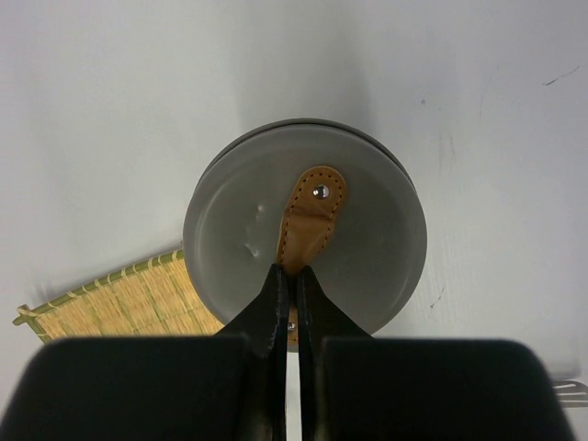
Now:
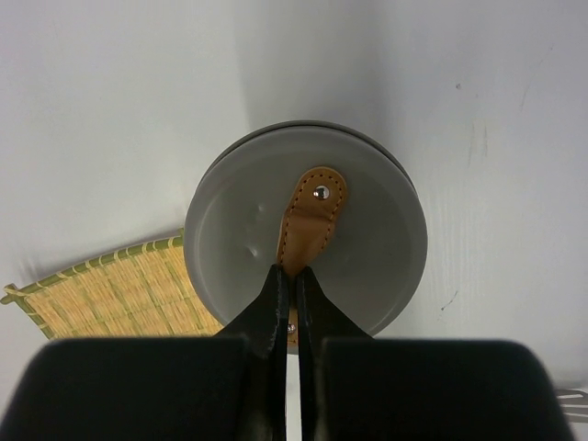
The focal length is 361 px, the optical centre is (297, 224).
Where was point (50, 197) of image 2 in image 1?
[64, 222]
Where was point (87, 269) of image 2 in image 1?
[96, 288]
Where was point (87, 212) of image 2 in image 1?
[97, 234]
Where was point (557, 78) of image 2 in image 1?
[506, 90]
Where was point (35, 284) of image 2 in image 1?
[46, 304]
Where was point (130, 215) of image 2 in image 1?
[136, 234]
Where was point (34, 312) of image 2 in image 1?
[44, 333]
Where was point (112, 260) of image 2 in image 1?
[120, 277]
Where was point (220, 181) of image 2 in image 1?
moved
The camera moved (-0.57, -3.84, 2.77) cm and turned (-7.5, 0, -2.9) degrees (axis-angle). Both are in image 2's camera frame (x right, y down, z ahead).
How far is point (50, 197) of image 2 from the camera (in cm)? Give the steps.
Same point in image 1: (64, 222)
Lens distortion: small
With the camera's turn undone = (64, 222) rotated by (7.5, 0, 2.9) degrees = (63, 162)
Disparity in y = 162 - 197 = -35 px
Pixels from centre = 162 - 224 = -62 px
Depth = (focal length · move down - pixels from centre · move ahead) / disparity = (361 · (-3.84) - (-62) · 2.77) / (-35) = (-1386.24 - (-171.74)) / (-35) = -1214.5 / (-35) = 34.7 cm
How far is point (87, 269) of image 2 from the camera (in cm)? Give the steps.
Same point in image 1: (96, 288)
Lens distortion: small
With the camera's turn undone = (96, 288) rotated by (7.5, 0, 2.9) degrees = (97, 230)
Disparity in y = 230 - 269 = -39 px
Pixels from centre = 230 - 224 = 6 px
Depth = (focal length · move down - pixels from centre · move ahead) / disparity = (361 · (-3.84) - 6 · 2.77) / (-39) = (-1386.24 - 16.62) / (-39) = -1402.86 / (-39) = 36.0 cm
